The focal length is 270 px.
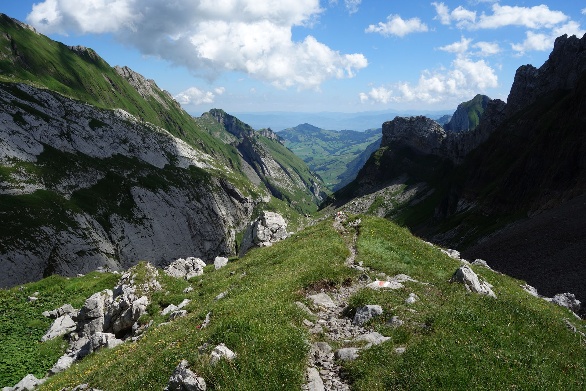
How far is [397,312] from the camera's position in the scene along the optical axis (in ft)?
31.9

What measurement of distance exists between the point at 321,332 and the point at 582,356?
6.84 metres

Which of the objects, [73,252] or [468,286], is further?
[73,252]

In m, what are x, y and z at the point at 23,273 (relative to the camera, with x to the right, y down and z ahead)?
(-60.95, 17.67, 60.44)

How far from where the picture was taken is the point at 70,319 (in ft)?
74.9

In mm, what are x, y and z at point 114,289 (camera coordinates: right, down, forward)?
(-16123, 8510, 24109)

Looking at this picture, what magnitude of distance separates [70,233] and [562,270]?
107 meters

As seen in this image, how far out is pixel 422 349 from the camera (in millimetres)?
6844

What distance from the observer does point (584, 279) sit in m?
34.1

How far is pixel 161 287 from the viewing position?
2295 centimetres

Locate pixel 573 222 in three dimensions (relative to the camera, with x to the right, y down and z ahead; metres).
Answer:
(50.85, 4.90, 48.44)

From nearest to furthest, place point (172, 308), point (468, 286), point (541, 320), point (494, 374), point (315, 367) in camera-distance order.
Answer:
1. point (494, 374)
2. point (315, 367)
3. point (541, 320)
4. point (468, 286)
5. point (172, 308)

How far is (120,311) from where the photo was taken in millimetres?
21203

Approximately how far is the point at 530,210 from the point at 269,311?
82.7 metres

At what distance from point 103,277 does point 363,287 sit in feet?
117

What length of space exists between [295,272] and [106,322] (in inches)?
693

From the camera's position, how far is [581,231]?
4512 cm

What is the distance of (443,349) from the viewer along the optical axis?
22.0 ft

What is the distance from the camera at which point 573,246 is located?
4288 cm

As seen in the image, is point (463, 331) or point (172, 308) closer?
point (463, 331)

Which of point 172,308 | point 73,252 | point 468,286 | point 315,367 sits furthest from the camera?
point 73,252

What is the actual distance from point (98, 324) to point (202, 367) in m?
21.1

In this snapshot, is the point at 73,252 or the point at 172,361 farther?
the point at 73,252
